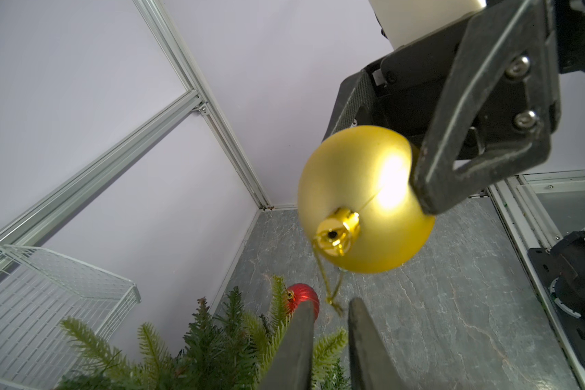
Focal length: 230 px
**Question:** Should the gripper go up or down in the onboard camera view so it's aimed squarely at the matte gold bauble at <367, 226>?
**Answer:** The gripper should go up.

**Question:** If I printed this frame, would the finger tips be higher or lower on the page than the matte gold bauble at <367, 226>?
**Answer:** In the frame, the finger tips appear lower than the matte gold bauble at <367, 226>.

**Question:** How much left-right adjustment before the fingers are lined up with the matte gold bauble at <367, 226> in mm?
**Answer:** 12 millimeters to the right, approximately.

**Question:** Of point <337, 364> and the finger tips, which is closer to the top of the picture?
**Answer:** The finger tips are closer to the top edge than point <337, 364>.

